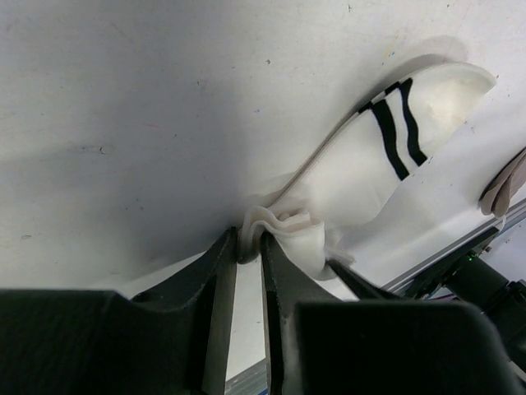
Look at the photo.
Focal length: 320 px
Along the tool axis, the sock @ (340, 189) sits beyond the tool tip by 0.033m.
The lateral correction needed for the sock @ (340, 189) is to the right.
